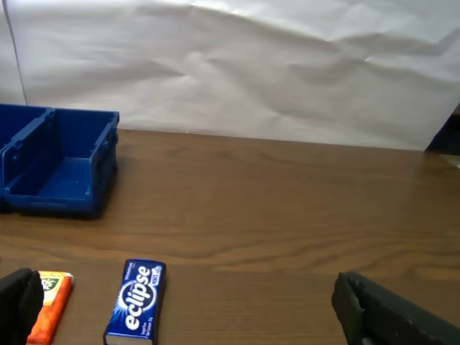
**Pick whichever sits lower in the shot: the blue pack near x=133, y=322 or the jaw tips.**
The blue pack near x=133, y=322

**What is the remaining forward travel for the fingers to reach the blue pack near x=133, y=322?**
About 3.2 inches

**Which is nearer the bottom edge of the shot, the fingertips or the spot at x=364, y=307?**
The spot at x=364, y=307

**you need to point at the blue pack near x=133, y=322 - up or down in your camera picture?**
Down

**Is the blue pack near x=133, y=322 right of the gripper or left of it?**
Left

